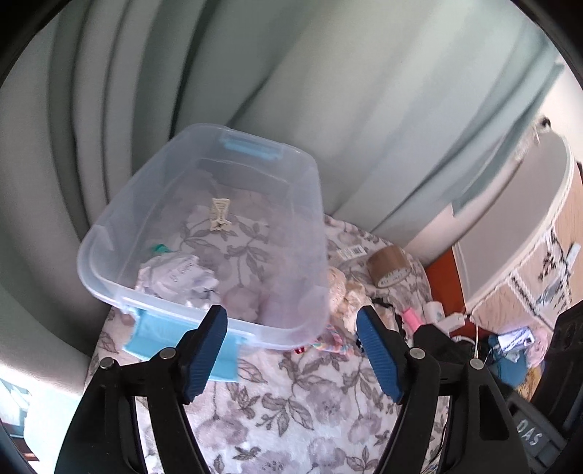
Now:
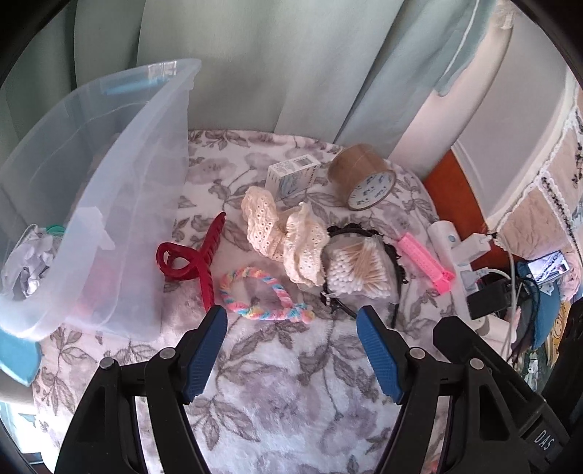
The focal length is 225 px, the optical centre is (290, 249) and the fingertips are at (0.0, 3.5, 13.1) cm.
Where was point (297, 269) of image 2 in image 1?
[352, 323]
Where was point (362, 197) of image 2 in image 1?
[385, 279]
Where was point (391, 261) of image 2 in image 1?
[397, 325]
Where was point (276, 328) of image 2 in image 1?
[331, 357]
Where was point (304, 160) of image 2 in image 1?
[357, 250]
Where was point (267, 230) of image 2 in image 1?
[340, 297]
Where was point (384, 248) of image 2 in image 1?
[395, 316]
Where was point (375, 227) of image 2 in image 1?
[390, 301]
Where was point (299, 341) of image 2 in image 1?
[343, 366]
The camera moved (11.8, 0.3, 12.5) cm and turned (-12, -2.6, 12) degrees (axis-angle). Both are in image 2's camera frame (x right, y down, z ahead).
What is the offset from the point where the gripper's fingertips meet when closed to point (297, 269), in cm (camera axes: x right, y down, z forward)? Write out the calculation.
Match in image 1: (352, 323)
Lens distortion: too large to triangulate
Depth ≈ 20.0 cm
Right of the camera = (x − centre x) × depth / focal length = (297 − 290) × 20.0 / 225 = 0.6 cm
Down from the camera = (y − centre y) × depth / focal length = (269 − 249) × 20.0 / 225 = 1.8 cm
Offset = (right, down, depth) − fingertips = (0.6, 1.8, 20.0) − (0.0, 3.5, 13.1) = (0.6, -1.7, 6.9) cm
Between the fingers? no
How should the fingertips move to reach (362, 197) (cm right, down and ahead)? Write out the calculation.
Match in image 1: (385, 279)
Lens distortion: too large to triangulate
Depth ≈ 32.2 cm
Right of the camera ≈ 11.0 cm
Down from the camera ≈ -8.0 cm
Offset = (right, down, depth) − fingertips = (11.0, -8.0, 32.2) − (0.0, 3.5, 13.1) = (11.0, -11.5, 19.1) cm
Between the fingers? no
